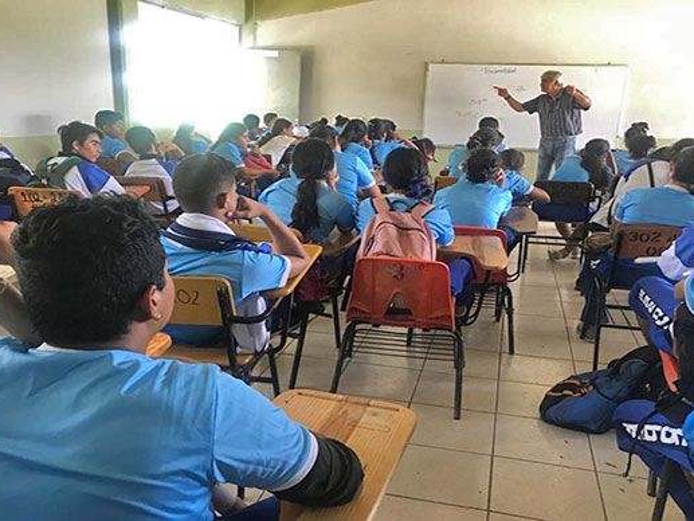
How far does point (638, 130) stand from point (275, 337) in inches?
152

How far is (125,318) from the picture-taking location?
838 mm

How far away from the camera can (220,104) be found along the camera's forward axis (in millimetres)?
8951

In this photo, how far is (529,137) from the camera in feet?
28.0

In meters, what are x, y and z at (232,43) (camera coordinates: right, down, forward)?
(-1.72, -3.27, 9.14)

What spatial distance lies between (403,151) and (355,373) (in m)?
1.12

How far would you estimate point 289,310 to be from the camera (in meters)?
2.44

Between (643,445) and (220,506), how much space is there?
1.05 meters

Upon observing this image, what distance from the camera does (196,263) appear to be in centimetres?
195

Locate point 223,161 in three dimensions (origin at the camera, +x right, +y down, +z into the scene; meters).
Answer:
(-0.42, -0.34, 2.07)

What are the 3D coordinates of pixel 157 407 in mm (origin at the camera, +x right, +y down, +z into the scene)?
(-223, 173, 715)

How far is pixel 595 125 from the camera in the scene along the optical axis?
26.9ft

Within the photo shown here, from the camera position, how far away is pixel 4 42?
5101 millimetres

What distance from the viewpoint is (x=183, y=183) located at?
6.52 feet

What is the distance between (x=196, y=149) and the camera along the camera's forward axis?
6281 millimetres

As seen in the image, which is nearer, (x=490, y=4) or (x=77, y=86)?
(x=77, y=86)

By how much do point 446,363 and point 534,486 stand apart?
1054 mm

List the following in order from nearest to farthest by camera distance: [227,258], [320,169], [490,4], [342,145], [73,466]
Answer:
1. [73,466]
2. [227,258]
3. [320,169]
4. [342,145]
5. [490,4]

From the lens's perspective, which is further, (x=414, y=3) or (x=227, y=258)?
(x=414, y=3)

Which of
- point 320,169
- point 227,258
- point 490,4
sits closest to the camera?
point 227,258

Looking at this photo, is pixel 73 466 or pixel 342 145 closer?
pixel 73 466

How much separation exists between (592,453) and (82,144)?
11.1ft

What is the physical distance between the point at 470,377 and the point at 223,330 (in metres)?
1.44
